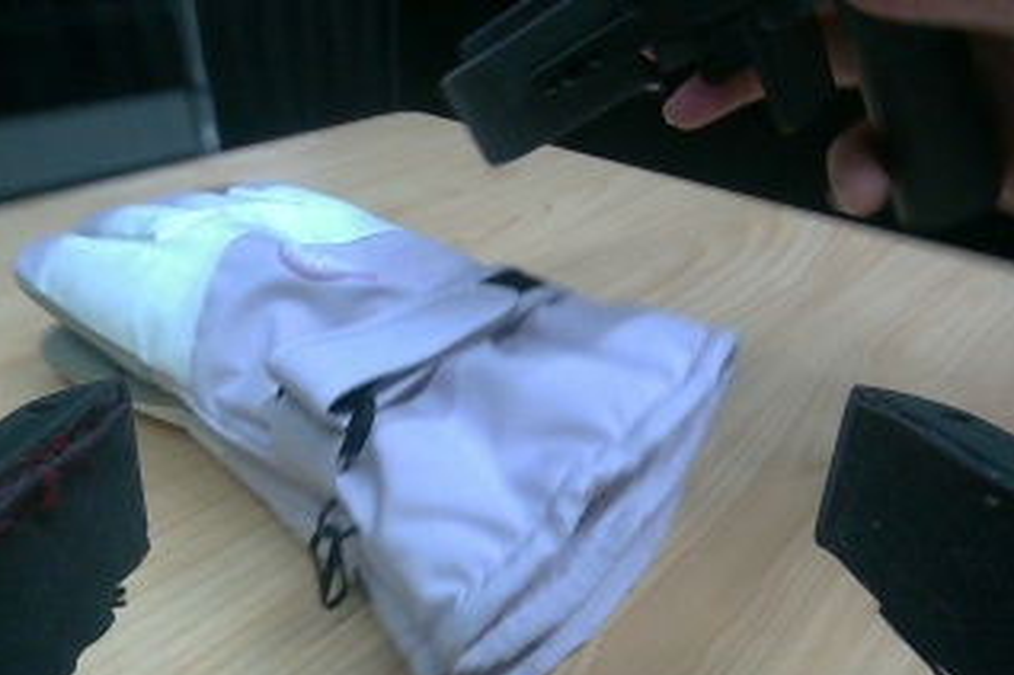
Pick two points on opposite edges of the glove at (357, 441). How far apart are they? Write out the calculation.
Physical span ~ 18.6 cm
Opposite edges: (112, 359), (661, 543)
Apparent span = sqrt((661 - 112)**2 + (543 - 359)**2) = 579 px
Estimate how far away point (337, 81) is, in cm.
178.1
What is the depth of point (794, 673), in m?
0.178
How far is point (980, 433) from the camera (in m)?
0.075
